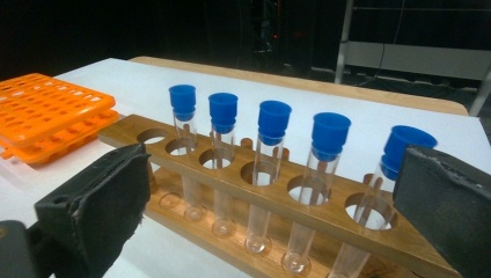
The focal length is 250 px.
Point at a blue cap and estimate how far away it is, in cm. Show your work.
Position in the image: (222, 100)
Edge pixels: (222, 93), (222, 133)
Size in pixels = 133 - 93 = 40 px
Physical size ≈ 2.3 cm
Depth = focal length * physical size / size in pixels = 250 * 2.3 / 40 = 14.4 cm
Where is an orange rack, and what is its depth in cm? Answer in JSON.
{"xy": [55, 112], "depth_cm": 31.9}
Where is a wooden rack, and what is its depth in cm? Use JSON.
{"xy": [404, 257], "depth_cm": 10.2}
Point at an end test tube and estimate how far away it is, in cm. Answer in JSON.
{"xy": [275, 111], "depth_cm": 12.9}
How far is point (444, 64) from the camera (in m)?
1.392
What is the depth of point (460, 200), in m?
0.061
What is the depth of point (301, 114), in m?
0.372
